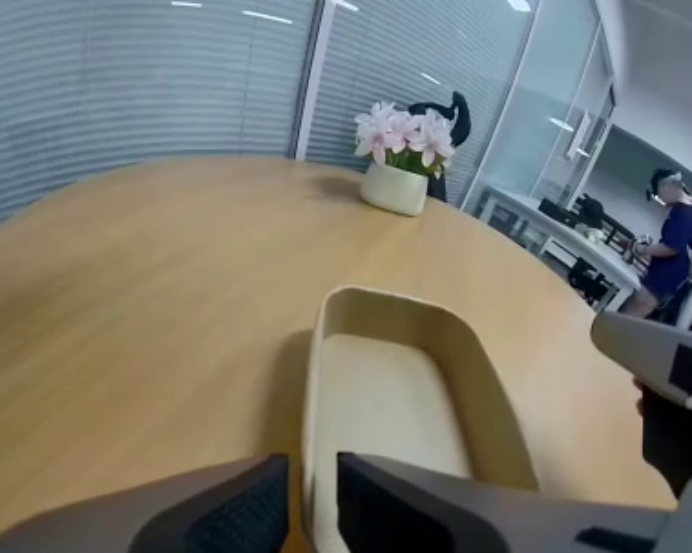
point x=316, y=188 camera depth:
20.8 in
measured depth of point x=68, y=431:
3.3 in
point x=247, y=267 depth beyond point x=220, y=440:
5.4 in
Euclidean the container @ x=395, y=386–point x=285, y=351:
3.0 in
distance camera to the container @ x=395, y=386:
6.1 in
depth to point x=285, y=351:
7.0 in
point x=262, y=143 z distance from camera:
28.4 in
point x=73, y=475 / point x=247, y=267 distance:
8.2 in
